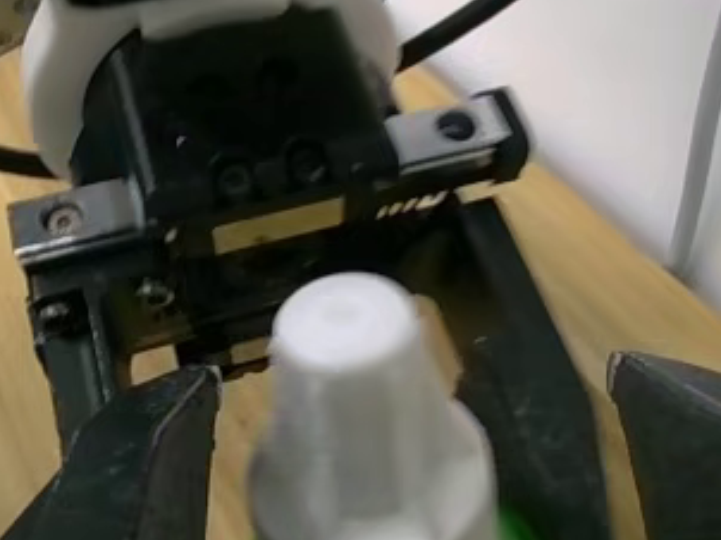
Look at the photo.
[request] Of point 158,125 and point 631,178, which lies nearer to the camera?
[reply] Point 158,125.
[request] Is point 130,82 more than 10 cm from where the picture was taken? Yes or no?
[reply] Yes.
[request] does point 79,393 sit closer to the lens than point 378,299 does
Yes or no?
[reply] No.
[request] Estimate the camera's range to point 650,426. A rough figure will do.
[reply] 9 cm.
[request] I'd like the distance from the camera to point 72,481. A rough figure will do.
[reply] 7 cm.
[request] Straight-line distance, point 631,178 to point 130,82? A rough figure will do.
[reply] 26 cm.
